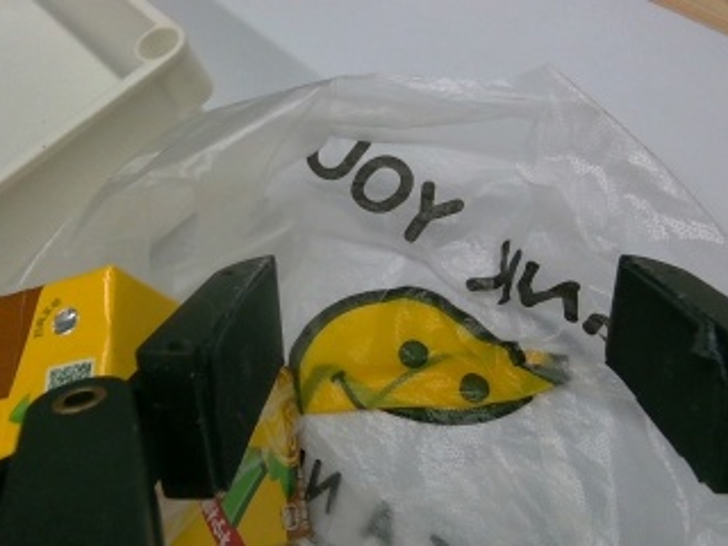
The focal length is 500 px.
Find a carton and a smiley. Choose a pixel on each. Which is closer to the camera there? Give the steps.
Carton: pixel (14, 351), depth ≈ 10.2 cm
Smiley: pixel (444, 376), depth ≈ 19.3 cm
Comparison: 10.2 < 19.3
Closer to the camera: carton
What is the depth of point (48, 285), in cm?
10.7
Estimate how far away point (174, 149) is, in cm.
15.2
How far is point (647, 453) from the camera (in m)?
0.172
